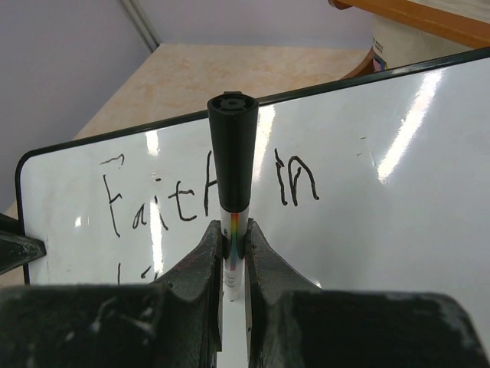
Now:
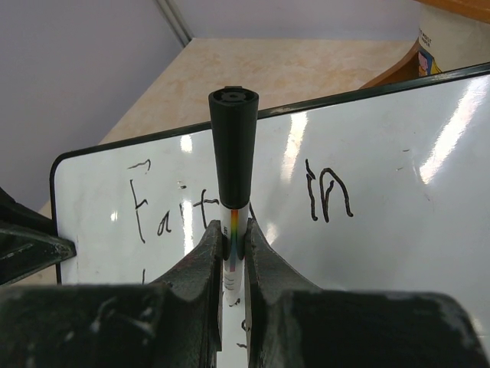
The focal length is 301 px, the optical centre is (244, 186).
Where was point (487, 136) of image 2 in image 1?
[429, 123]
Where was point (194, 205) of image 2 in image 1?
[169, 197]
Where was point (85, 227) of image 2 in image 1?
[55, 225]
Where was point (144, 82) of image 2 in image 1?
[111, 86]
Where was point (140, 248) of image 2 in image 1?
[115, 243]
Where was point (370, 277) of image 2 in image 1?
[335, 253]
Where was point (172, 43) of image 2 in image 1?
[140, 48]
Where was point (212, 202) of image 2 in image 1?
[187, 192]
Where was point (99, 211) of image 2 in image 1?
[71, 207]
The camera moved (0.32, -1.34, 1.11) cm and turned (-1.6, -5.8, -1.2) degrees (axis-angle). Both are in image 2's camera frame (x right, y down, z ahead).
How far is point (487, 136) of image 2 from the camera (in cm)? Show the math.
Same point in image 1: (429, 123)
Lens distortion: small
Corrected for the turn = (429, 123) rotated by (1.6, 5.8, 1.2) degrees = (477, 114)
Parallax in y = 114 - 136 = -22 px
Pixels from centre = 114 - 186 = -72 px
Depth = (focal length * move down - pixels from centre * move ahead) / parallax = (301 * (-1.34) - (-72) * 1.11) / (-22) = (-403.34 - (-79.92)) / (-22) = -323.42 / (-22) = 14.7 cm
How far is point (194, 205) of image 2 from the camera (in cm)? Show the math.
Same point in image 1: (169, 197)
Lens distortion: small
Corrected for the turn = (169, 197) rotated by (1.6, 5.8, 1.2) degrees = (201, 187)
Parallax in y = 187 - 205 = -18 px
Pixels from centre = 187 - 186 = 1 px
Depth = (focal length * move down - pixels from centre * move ahead) / parallax = (301 * (-1.34) - 1 * 1.11) / (-18) = (-403.34 - 1.11) / (-18) = -404.45 / (-18) = 22.5 cm
